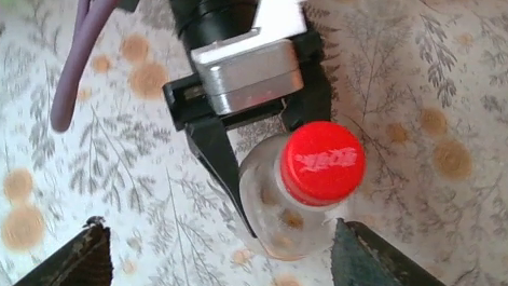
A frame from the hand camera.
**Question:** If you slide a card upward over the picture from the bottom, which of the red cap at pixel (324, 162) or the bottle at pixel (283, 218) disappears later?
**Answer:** the red cap

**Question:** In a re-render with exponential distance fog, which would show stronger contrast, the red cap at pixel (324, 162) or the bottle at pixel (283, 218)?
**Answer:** the red cap

